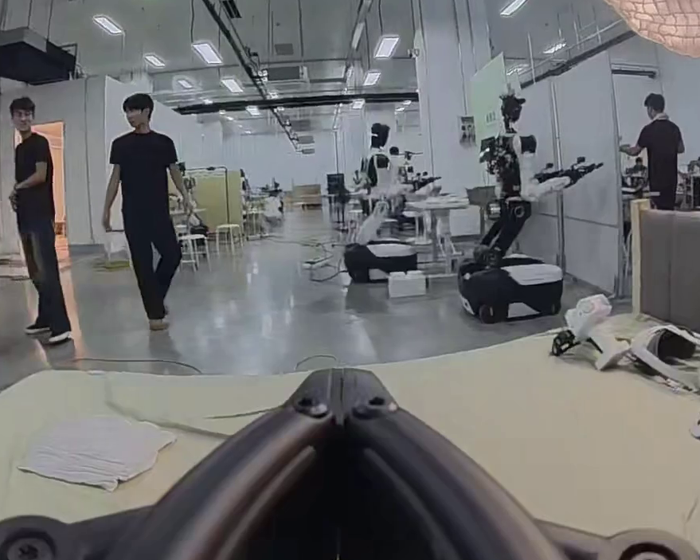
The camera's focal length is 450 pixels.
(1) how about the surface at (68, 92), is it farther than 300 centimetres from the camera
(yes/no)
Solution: Yes.
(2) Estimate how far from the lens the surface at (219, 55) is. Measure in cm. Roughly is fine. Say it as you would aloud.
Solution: Seven hundred twenty-three centimetres.
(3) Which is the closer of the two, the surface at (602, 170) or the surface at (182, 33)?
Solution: The surface at (602, 170).
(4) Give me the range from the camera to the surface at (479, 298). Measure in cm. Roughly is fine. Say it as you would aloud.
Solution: Two hundred ninety-five centimetres.
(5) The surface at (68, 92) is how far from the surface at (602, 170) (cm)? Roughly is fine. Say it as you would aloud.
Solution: Seven hundred sixty-five centimetres.
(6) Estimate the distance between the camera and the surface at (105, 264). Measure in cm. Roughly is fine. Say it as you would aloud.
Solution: Five hundred eighty-six centimetres.
